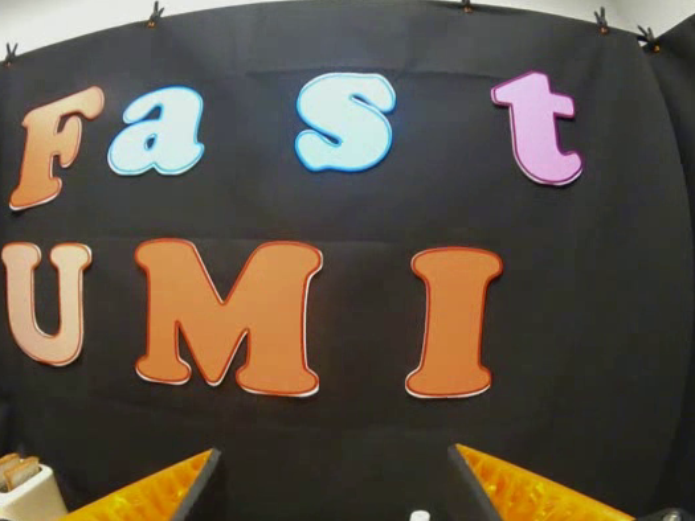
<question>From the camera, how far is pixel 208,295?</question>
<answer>27.5 inches</answer>
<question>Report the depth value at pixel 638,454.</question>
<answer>25.0 inches</answer>
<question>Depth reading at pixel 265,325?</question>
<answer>27.1 inches</answer>
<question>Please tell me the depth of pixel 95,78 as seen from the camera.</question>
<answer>32.1 inches</answer>
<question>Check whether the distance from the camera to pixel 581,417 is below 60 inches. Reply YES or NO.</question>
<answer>YES</answer>
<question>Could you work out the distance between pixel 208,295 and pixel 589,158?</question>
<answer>30.2 inches</answer>
